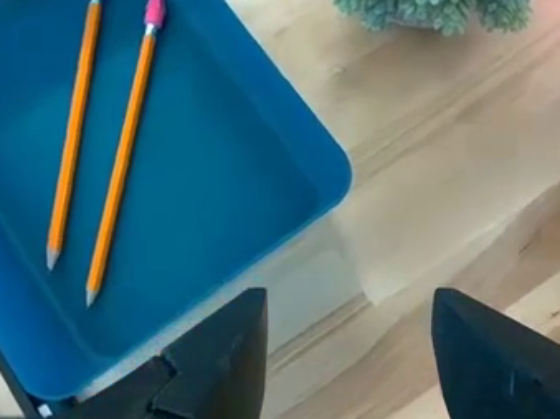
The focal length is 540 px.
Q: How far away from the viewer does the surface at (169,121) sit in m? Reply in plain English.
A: The distance between the lens and the surface at (169,121) is 0.338 m.
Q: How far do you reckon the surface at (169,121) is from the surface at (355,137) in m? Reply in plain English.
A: The distance from the surface at (169,121) to the surface at (355,137) is 0.116 m.
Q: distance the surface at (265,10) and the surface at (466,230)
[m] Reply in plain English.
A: The segment joining the surface at (265,10) and the surface at (466,230) has a length of 0.190 m.
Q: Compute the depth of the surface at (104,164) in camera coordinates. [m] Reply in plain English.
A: The depth of the surface at (104,164) is 0.334 m.
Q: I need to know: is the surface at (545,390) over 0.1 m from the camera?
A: nope
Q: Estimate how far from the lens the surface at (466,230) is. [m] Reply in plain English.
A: The surface at (466,230) lies at roughly 0.317 m from the camera.
